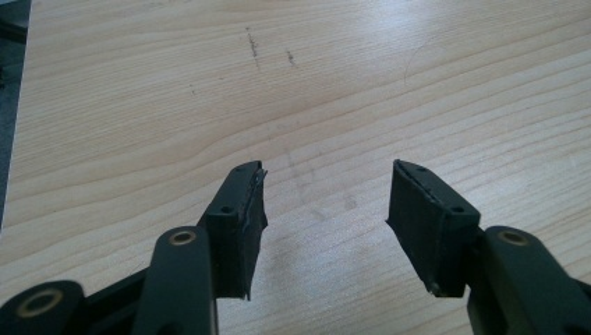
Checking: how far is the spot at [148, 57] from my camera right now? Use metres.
approximately 0.198 m
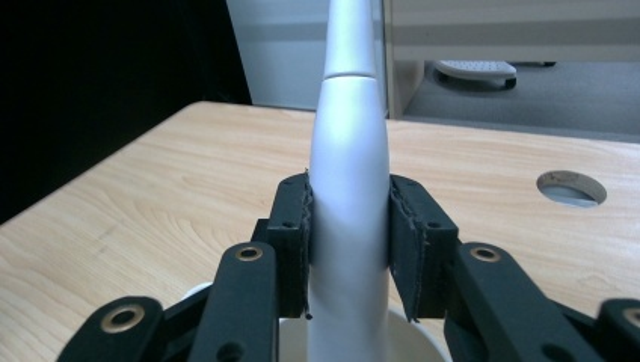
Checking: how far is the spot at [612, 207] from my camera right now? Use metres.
approximately 0.263 m
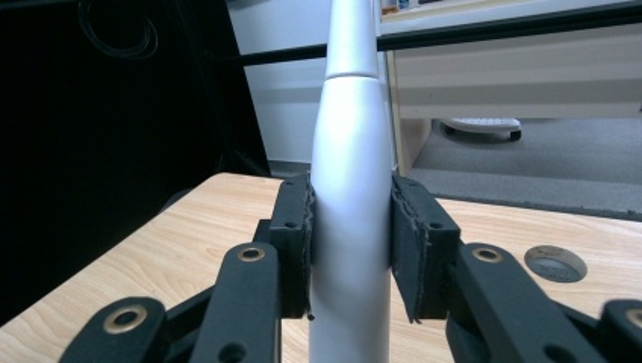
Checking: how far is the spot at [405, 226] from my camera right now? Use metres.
approximately 0.085 m
